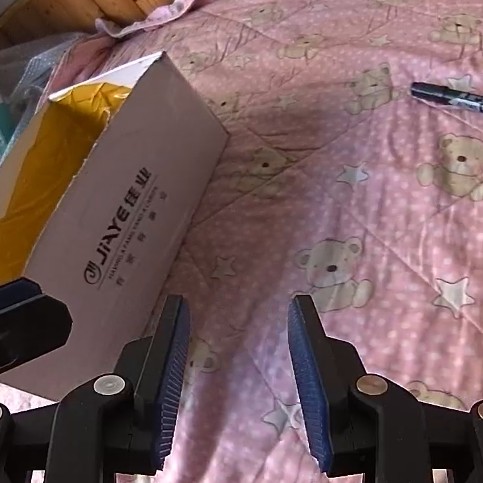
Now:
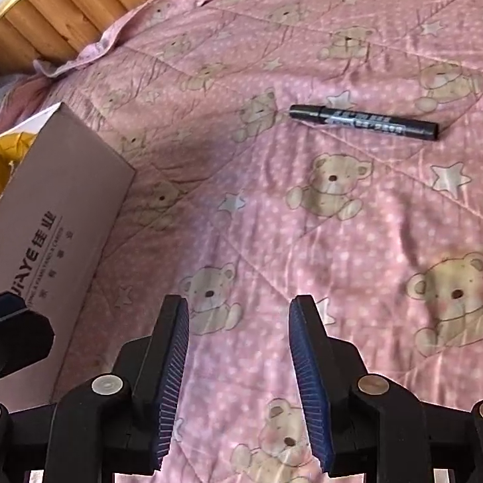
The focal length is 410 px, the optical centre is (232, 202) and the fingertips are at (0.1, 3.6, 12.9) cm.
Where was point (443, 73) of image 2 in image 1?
out of view
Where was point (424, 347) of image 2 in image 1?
out of view
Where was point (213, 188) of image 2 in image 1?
[328, 159]
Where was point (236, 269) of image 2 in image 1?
[363, 243]
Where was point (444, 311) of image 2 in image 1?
out of view
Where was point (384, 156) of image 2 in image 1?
out of view
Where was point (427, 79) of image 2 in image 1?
out of view
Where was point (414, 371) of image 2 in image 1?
out of view
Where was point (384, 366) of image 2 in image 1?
out of view
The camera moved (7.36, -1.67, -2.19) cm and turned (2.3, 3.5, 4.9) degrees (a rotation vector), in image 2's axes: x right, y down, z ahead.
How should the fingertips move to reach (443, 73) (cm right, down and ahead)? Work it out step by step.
In image 1: out of view, so can't triangulate
Estimated depth ~ 28.2 cm
Right of the camera ~ 16.7 cm
Down from the camera ~ -10.2 cm
Offset = (right, down, depth) - fingertips = (16.7, -10.2, 28.2) - (0.1, 3.6, 12.9) = (16.6, -13.8, 15.3) cm
Between the fingers? no
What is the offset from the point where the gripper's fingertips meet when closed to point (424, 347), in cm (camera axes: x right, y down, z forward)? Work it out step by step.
In image 1: out of view, so can't triangulate
Estimated depth ~ 19.7 cm
Right of the camera ~ 10.5 cm
Down from the camera ~ 8.0 cm
Offset = (right, down, depth) - fingertips = (10.5, 8.0, 19.7) - (0.1, 3.6, 12.9) = (10.4, 4.4, 6.8) cm
Between the fingers? no
